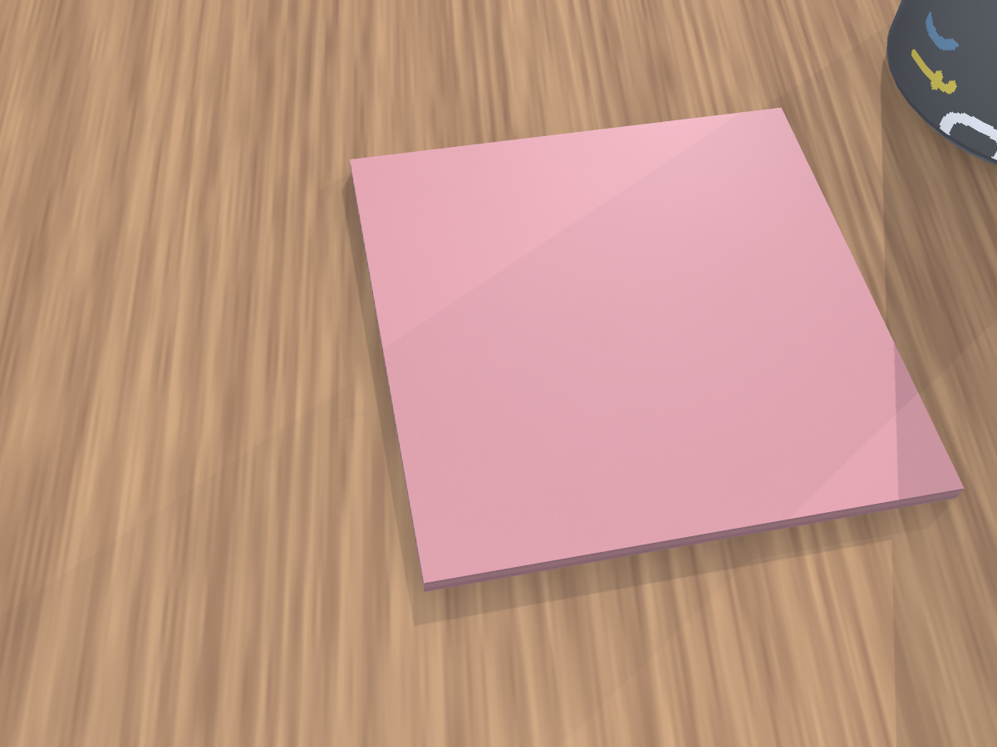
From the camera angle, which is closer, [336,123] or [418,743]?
[418,743]

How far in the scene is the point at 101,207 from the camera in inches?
8.71

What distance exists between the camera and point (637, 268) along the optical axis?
0.698 ft

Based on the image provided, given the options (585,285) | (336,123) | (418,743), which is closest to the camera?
(418,743)

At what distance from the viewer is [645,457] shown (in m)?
0.190

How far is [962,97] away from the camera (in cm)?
22.7

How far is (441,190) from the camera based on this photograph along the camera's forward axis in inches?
8.74

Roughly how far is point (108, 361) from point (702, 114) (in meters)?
0.136

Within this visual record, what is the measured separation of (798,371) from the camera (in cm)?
20.1

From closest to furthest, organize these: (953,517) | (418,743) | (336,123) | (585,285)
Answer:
1. (418,743)
2. (953,517)
3. (585,285)
4. (336,123)

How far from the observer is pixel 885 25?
0.857 feet

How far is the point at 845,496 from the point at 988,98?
9.4cm

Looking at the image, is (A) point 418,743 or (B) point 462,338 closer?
(A) point 418,743

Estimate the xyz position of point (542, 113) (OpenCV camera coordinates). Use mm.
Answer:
(10, -57, 241)

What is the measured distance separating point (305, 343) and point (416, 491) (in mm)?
40

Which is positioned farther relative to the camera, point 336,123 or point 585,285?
point 336,123

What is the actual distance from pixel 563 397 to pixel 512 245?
3.6cm

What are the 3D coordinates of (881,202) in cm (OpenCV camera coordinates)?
(8.1, -3.6, 23.0)

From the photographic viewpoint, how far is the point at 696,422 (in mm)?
194

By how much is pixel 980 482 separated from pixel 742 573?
0.158 ft

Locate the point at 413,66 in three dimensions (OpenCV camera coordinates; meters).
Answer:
(-0.019, -0.070, 0.247)

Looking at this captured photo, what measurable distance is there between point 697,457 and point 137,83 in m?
0.148

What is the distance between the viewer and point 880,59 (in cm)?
25.4
